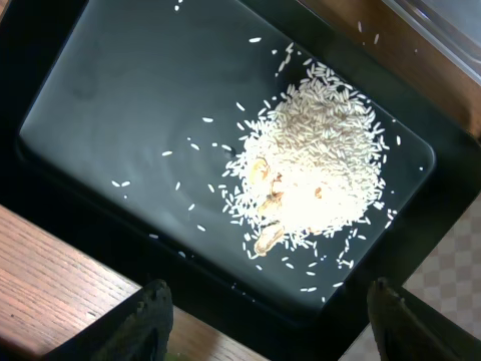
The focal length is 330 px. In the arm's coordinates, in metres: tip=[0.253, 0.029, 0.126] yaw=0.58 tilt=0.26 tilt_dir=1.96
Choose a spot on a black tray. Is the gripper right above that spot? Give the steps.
Black tray: at (17, 168)
Spot straight below the gripper: (257, 192)
Error right in the picture ≈ -0.159 m
Error up in the picture ≈ 0.016 m
Picture right, in the arm's axes = (cos(yaw), sin(yaw)) = (cos(0.58), sin(0.58)) = (0.836, 0.548)
Picture up, in the arm's axes = (-sin(yaw), cos(yaw)) = (-0.548, 0.836)
Move = error right × picture right + error up × picture up = -0.159 × (0.836, 0.548) + 0.016 × (-0.548, 0.836) = (-0.142, -0.074) m
New position = tip + move = (0.253, 0.029) + (-0.142, -0.074) = (0.111, -0.045) m
Length of the move = √((-0.142)² + (-0.074)²) = 0.160 m
Lined up (within 0.02 m)? 0.160 ≥ 0.02, so no
